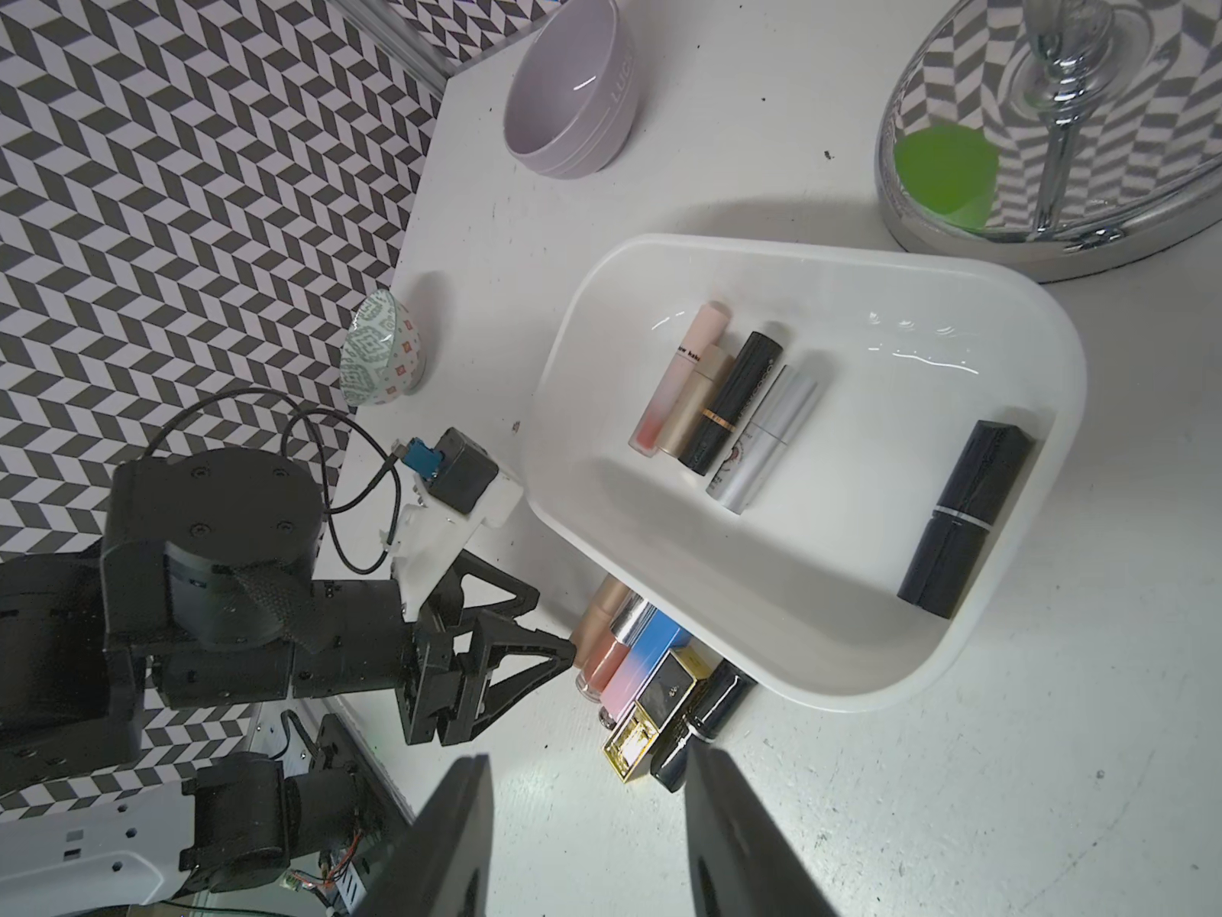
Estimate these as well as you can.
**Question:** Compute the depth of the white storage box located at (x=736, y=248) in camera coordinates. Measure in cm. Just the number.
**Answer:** 25.0

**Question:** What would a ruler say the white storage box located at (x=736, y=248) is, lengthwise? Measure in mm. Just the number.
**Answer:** 241

